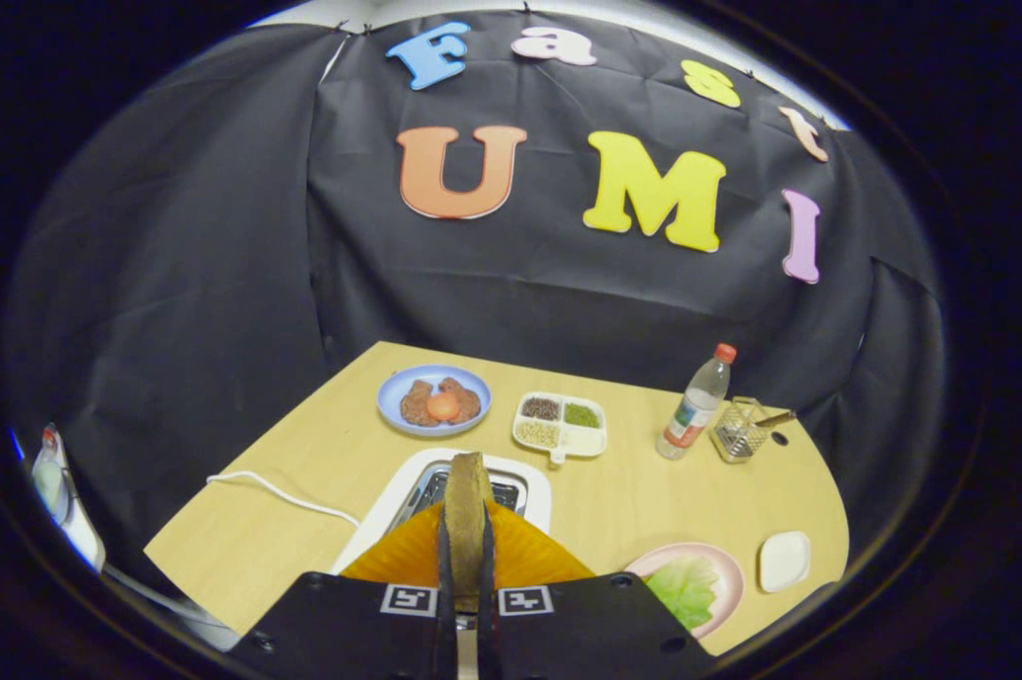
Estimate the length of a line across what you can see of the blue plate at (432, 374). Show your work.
Actual size ≈ 20.3 cm
Edges: (377, 401), (491, 401)
Size in the image = 491 - 377 = 114 px
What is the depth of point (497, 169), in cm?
62.5
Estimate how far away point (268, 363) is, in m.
0.698
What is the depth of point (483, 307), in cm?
78.7
